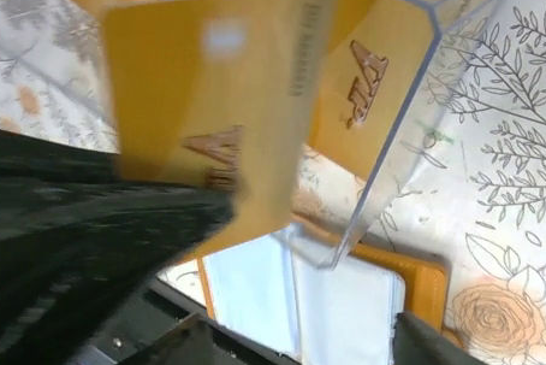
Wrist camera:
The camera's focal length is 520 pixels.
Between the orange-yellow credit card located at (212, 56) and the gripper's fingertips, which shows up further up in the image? The orange-yellow credit card located at (212, 56).
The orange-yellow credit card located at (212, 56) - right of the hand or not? Nope.
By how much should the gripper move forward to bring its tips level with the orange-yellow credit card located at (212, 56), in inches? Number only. 1.2
